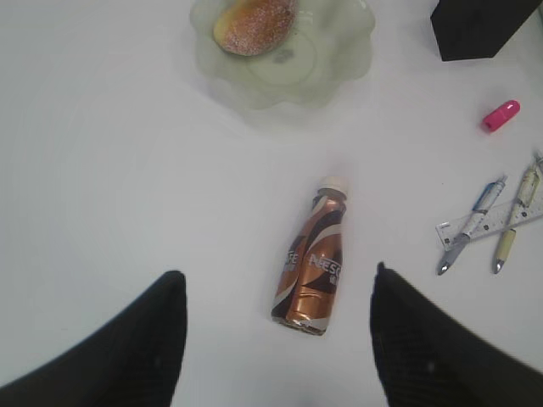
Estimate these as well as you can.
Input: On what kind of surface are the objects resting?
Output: A plain white surface
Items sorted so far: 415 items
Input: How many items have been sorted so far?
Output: So far, 415 items have been sorted.
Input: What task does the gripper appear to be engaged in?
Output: The gripper appears to be positioned to pick up an item from the surface.
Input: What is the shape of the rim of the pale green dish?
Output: The rim of the dish is rounded with a wavy, scalloped outline.
Input: How far in the gripper's pointing direction does the bread @ (252,24) lie beyond the fingertips, in mm? Leave out the unit.
Output: 421
